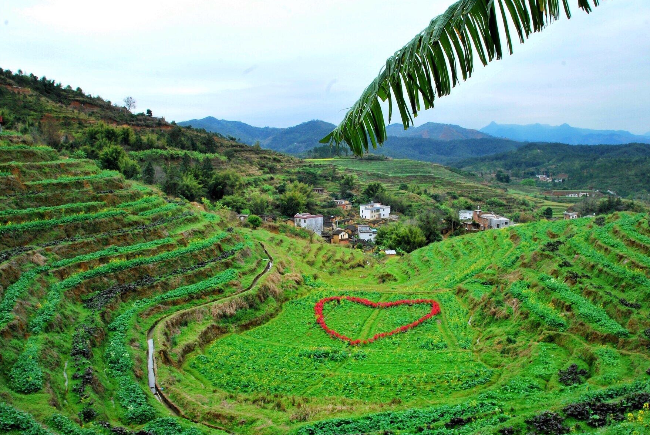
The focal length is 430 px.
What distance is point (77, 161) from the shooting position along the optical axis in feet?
99.6

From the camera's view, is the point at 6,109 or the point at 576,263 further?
the point at 6,109

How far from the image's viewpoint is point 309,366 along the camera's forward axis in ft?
55.1

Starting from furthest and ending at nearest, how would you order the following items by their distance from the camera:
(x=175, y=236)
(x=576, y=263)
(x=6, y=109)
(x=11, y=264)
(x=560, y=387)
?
1. (x=6, y=109)
2. (x=175, y=236)
3. (x=576, y=263)
4. (x=11, y=264)
5. (x=560, y=387)

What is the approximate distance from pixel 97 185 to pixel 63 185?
201 cm

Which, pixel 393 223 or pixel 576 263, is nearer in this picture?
pixel 576 263

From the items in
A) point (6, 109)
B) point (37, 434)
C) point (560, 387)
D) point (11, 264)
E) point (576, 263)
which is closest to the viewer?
point (37, 434)

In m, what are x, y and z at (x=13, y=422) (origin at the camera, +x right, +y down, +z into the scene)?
(-7.28, 4.81, 10.27)

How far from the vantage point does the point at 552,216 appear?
67.7m

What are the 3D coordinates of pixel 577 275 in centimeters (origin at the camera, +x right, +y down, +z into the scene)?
(1194, 273, 1979)

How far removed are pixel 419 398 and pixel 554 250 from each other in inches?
601

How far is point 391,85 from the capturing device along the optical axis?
3712mm

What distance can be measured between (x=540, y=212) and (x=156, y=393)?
229 ft

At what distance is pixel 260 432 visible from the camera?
12004mm

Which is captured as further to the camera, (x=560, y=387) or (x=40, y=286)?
(x=40, y=286)

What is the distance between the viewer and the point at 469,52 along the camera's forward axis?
3545 mm

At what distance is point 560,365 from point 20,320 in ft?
60.6

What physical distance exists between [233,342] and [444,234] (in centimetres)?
3798

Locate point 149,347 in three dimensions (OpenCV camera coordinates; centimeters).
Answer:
(-708, 529, 1762)

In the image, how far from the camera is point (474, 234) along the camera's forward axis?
39.4 meters

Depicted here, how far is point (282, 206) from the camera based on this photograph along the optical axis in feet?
194

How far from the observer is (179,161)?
214 feet

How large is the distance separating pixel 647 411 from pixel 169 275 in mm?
20894
